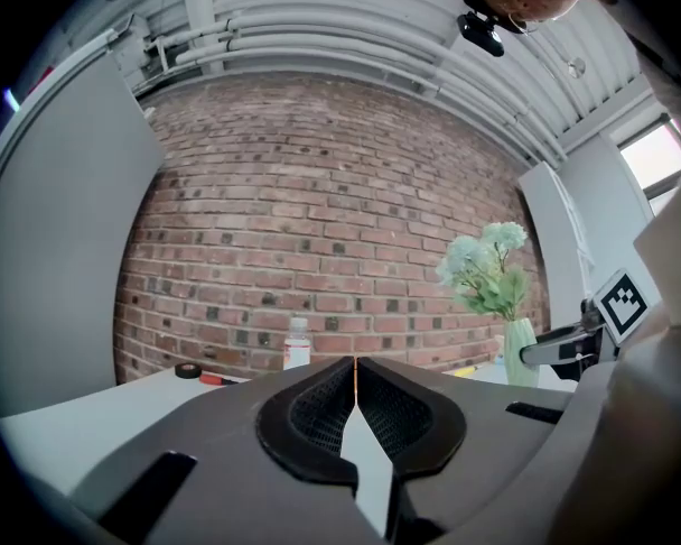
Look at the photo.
### Estimate the distance from the camera to the spot at pixel <487, 368>.
413 millimetres.

### Which is farther away in this picture, the spot at pixel <466, 257> or the spot at pixel <250, 271>?
The spot at pixel <250, 271>.

### What's the distance from my viewpoint to the spot at pixel <277, 182>?
546 millimetres.

### Which is at less depth: the spot at pixel <271, 321> or the spot at pixel <404, 279>?
The spot at pixel <271, 321>.

### Let me know the depth of the spot at pixel <240, 357>.
417 millimetres.

